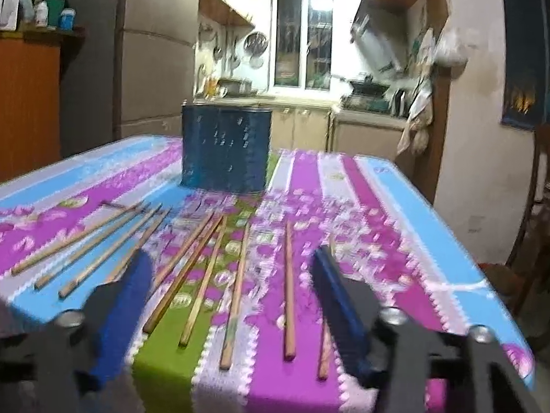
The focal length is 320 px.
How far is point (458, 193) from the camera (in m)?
1.400
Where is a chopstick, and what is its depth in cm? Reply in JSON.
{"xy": [226, 358], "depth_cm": 19.5}
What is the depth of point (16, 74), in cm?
86.7
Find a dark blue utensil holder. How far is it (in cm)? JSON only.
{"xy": [226, 140], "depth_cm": 49.6}
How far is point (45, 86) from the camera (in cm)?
100.8
